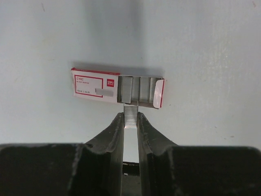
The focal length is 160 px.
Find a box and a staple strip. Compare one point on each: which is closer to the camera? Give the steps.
Box: at (94, 86), depth ≈ 21.7 cm
Staple strip: at (131, 113), depth ≈ 15.1 cm
Comparison: 15.1 < 21.7
Answer: staple strip
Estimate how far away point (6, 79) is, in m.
0.264
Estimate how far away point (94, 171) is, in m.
0.046
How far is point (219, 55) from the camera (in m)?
0.178
